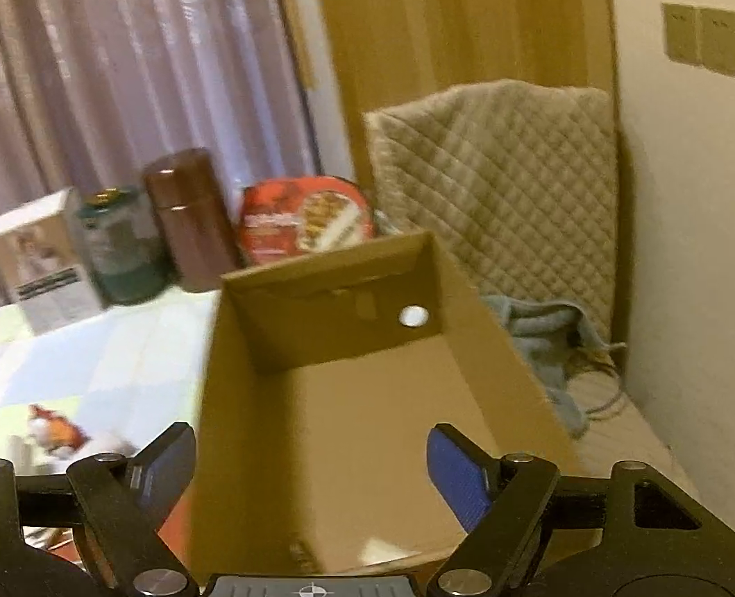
(1) How far is pixel (21, 494) away from pixel (602, 225)? Report lengths in centimeters.
Solution: 91.3 cm
(2) How far is pixel (212, 271) away from pixel (568, 507)? Report lengths in centimeters.
Solution: 70.8 cm
(3) How far is pixel (66, 521) away from pixel (178, 209)? Report lengths in centimeters.
Solution: 66.2 cm
(4) Estimate depth: pixel (178, 209). Report lengths in centimeters.
Solution: 68.4 cm
(5) How much more distant than pixel (21, 494) is pixel (602, 225)? Report lengths in centimeters.
Solution: 76.4 cm
(6) What depth does the camera see pixel (568, 507) at? Report lengths in centimeters.
Solution: 8.5 cm
(7) between pixel (212, 271) and pixel (66, 521) which is further from camera
Solution: Pixel (212, 271)
(8) Checking: how far is pixel (611, 488) from my camera right now? Report lengths in centimeters.
Solution: 8.2 cm
